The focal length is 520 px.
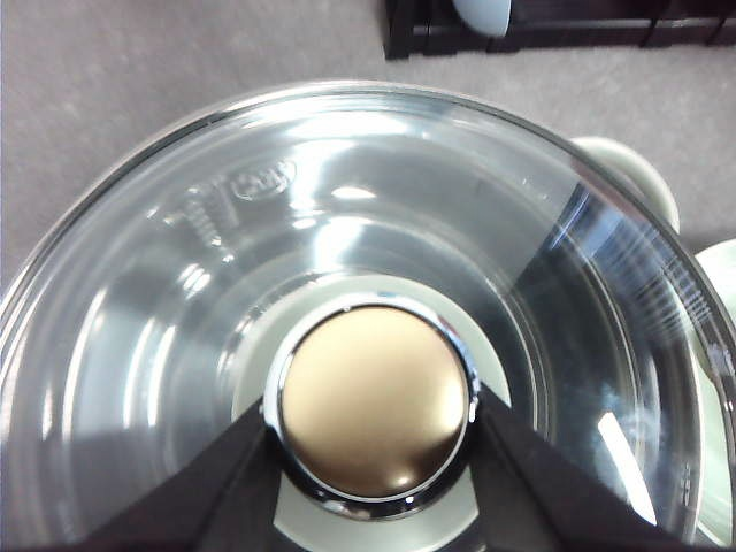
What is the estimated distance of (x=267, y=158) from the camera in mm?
192

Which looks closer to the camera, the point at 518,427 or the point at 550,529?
the point at 550,529

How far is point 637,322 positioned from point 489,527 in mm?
125

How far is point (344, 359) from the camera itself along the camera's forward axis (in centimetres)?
11.2

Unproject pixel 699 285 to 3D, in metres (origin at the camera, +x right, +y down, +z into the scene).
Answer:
(0.109, 0.004, 0.181)

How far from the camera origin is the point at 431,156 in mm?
201

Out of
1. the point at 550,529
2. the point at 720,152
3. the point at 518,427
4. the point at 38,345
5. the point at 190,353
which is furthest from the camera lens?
the point at 720,152

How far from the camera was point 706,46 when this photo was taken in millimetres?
407

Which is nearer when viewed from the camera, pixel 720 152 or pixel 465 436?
pixel 465 436

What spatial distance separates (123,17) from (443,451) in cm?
37.9

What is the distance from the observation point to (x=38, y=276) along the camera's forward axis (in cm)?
17.1

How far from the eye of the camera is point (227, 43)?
36.2cm

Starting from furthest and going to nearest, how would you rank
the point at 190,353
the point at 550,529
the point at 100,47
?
the point at 100,47 > the point at 190,353 > the point at 550,529

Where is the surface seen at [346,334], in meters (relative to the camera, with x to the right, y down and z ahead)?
(-0.008, 0.013, 0.115)

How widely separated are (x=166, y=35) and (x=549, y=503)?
384 mm

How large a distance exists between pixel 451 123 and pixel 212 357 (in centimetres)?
12.7

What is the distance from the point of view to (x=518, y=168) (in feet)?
0.650

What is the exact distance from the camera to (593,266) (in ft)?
0.649

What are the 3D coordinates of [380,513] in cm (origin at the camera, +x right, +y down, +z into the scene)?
(-0.1, 4.8, 10.7)

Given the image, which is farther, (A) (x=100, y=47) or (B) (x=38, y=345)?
(A) (x=100, y=47)

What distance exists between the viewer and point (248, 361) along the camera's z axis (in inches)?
5.57

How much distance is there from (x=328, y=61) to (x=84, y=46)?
16.1 centimetres

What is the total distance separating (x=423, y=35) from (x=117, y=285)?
0.885ft
